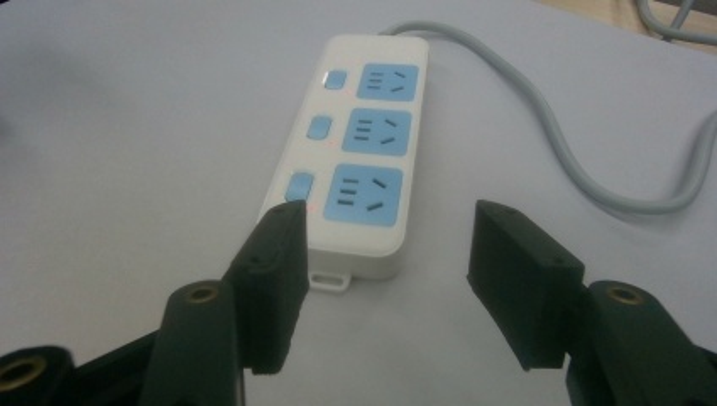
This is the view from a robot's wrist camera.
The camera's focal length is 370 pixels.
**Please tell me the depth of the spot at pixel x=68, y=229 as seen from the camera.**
21.7 cm

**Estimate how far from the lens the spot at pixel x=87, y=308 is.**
18.8 cm

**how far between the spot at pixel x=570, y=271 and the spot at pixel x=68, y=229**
25.9 cm

